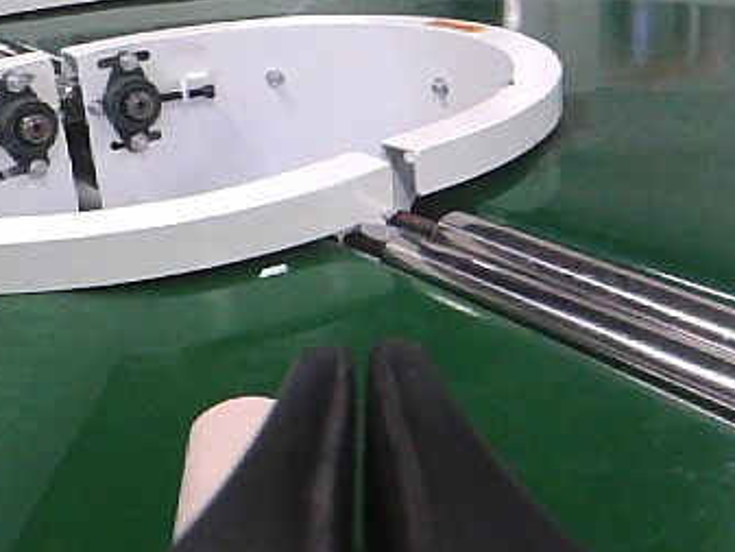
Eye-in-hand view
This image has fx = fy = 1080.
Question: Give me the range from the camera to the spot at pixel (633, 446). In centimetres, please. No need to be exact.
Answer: 45 centimetres.

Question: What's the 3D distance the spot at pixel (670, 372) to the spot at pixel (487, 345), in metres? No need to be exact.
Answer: 0.09 metres.

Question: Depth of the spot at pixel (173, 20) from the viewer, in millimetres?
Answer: 1469 millimetres.

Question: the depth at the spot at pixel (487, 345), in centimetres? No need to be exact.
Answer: 53 centimetres.

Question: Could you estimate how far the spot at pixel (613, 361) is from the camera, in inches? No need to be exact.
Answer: 20 inches.

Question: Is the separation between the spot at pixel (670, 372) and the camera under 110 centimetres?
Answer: Yes.

